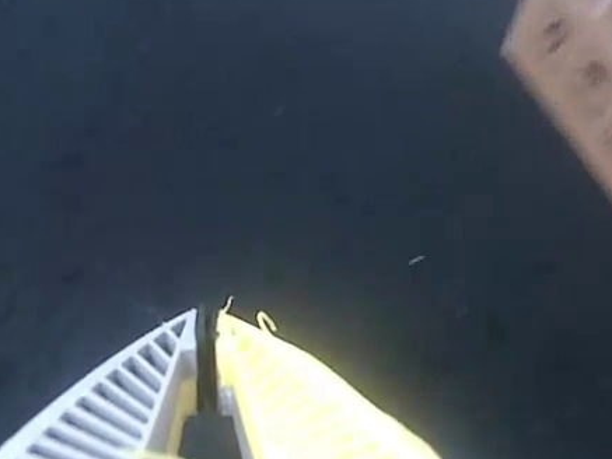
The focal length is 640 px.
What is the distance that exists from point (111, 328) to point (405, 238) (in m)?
0.12

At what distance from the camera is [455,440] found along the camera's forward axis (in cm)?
20.9

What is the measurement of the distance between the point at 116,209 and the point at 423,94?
0.15 m

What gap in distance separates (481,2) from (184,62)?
16.6 centimetres

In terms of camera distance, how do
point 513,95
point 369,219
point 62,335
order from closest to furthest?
1. point 62,335
2. point 369,219
3. point 513,95

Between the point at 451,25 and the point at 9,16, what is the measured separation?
22.4 cm

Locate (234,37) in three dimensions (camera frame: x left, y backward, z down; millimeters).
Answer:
(35, -312, -96)

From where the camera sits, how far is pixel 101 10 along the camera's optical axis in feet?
1.03

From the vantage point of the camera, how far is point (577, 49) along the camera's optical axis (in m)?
0.30

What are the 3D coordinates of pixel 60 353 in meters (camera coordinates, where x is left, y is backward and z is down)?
(0.082, -0.210, 0.041)

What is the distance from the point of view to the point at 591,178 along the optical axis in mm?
284

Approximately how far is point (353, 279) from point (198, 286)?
5.8 cm

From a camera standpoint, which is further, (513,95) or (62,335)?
(513,95)

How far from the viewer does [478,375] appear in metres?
0.22

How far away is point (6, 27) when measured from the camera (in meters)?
0.30

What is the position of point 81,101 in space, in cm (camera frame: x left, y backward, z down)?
(10.0, -27.6, -5.7)

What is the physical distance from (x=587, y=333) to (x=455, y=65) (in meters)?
0.14

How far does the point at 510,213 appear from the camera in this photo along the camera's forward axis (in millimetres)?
266

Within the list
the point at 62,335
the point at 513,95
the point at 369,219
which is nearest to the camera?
the point at 62,335

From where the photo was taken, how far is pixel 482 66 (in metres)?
0.32

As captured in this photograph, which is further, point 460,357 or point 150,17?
point 150,17

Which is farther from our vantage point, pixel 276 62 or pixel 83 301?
pixel 276 62

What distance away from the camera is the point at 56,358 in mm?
208
